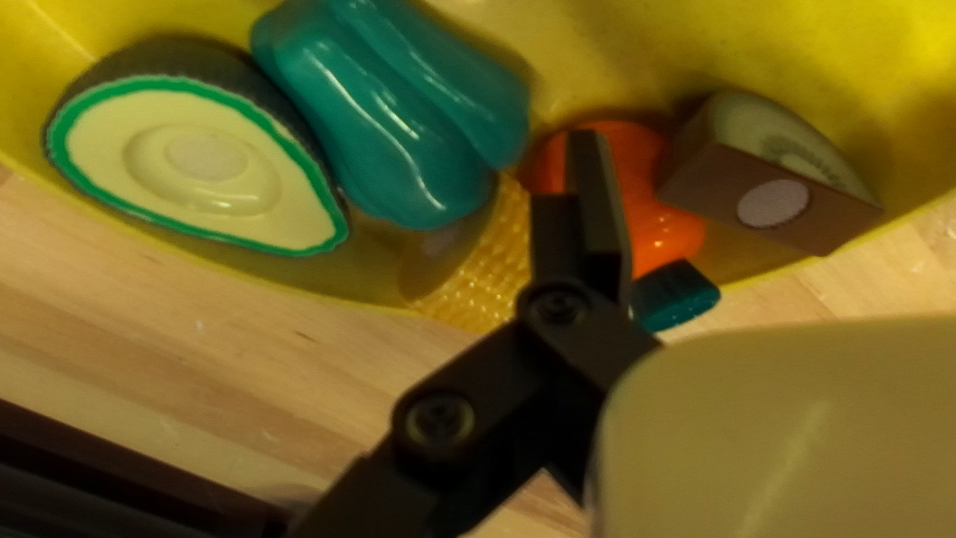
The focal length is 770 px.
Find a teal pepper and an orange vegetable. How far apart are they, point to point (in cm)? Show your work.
Teal pepper: at (413, 105), depth ≈ 15.5 cm
Orange vegetable: at (664, 228), depth ≈ 16.9 cm
Gap in the image plane ≈ 5.9 cm
Depth gap = 16.9 − 15.5 = 1.4 cm
Distance = √(gap in the image plane² + depth gap²) = √(5.9² + 1.4²) = 6.1 cm
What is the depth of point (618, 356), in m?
0.094
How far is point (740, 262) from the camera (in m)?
0.186
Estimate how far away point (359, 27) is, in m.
0.149
